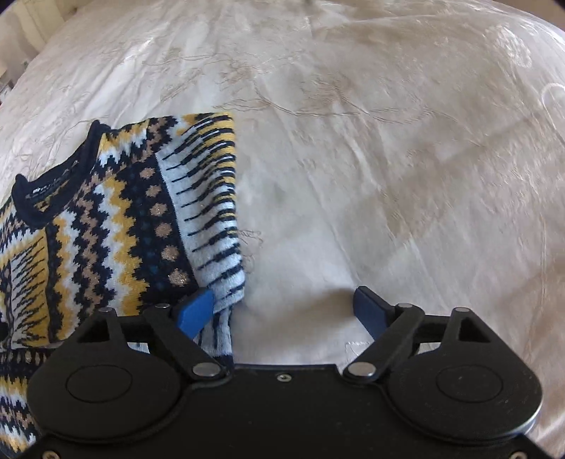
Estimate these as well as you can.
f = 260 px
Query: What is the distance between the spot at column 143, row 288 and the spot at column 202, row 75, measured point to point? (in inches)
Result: around 8.6 inches
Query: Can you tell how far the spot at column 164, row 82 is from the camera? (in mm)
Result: around 239 millimeters
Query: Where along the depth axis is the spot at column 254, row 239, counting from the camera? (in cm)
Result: around 15.5 centimeters
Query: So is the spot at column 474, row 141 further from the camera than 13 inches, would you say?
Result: nope
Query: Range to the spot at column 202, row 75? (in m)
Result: around 0.231 meters
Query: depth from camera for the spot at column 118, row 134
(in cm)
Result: around 20.4 centimeters
